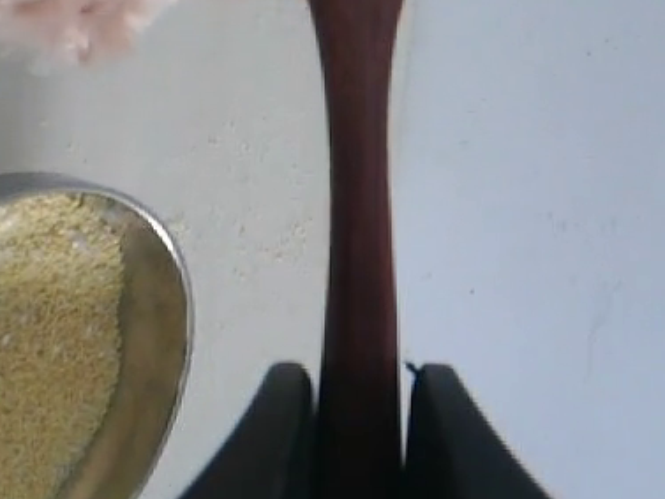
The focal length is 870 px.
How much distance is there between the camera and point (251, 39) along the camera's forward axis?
1.322 ft

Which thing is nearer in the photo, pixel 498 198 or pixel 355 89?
pixel 355 89

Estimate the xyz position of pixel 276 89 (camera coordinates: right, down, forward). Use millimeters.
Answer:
(-28, -80, 431)

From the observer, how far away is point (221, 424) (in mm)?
474

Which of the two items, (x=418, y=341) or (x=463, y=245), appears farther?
(x=418, y=341)

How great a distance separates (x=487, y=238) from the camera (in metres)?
0.553

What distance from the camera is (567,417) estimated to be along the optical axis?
55.5 cm

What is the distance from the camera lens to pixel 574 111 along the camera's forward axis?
19.68 inches

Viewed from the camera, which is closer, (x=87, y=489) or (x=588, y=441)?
(x=87, y=489)

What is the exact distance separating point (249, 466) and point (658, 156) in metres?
0.440

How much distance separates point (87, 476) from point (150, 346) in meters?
0.048

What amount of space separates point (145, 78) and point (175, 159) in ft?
0.142

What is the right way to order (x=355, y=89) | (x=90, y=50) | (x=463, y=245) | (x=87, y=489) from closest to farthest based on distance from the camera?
1. (x=355, y=89)
2. (x=90, y=50)
3. (x=87, y=489)
4. (x=463, y=245)

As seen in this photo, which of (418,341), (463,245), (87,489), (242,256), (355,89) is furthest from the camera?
(418,341)

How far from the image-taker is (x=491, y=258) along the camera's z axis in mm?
555

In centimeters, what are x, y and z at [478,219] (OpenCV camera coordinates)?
(9.4, -1.9, 55.3)

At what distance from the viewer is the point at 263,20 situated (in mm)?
406

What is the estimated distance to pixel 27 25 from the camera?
0.162 metres

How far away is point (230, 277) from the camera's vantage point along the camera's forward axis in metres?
0.442

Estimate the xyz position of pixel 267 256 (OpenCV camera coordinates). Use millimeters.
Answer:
(-35, 4, 468)

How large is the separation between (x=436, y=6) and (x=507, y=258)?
16.5 centimetres

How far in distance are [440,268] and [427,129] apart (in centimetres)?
9.4
